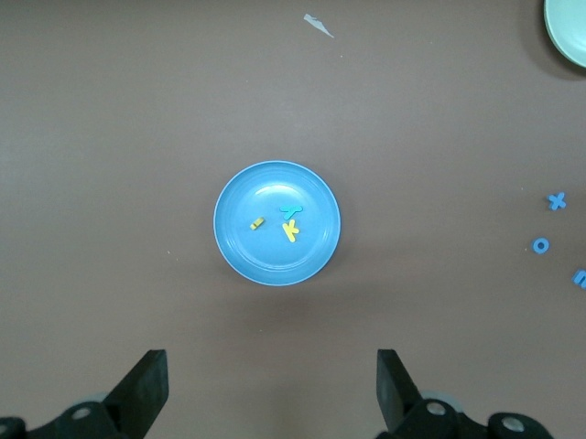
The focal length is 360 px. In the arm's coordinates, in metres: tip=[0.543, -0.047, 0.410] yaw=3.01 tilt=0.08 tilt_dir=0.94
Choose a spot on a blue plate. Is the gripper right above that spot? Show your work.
Blue plate: pixel (269, 191)
Going straight down, the gripper lands at: (299, 221)
Gap right in the picture ≈ -0.047 m
Gap up in the picture ≈ 0.048 m
Picture right, in the arm's axes = (cos(yaw), sin(yaw)) = (cos(3.01), sin(3.01)) = (-0.991, 0.131)
Picture up, in the arm's axes = (-sin(yaw), cos(yaw)) = (-0.131, -0.991)
Move = gap right × picture right + gap up × picture up = -0.047 × (-0.991, 0.131) + 0.048 × (-0.131, -0.991) = (0.040, -0.054) m
New position = tip + move = (0.543, -0.047) + (0.040, -0.054) = (0.583, -0.101) m
Distance to move = √(0.040² + (-0.054)²) = 0.067 m
Lined up (within 0.02 m)? 0.067 ≥ 0.02, so no
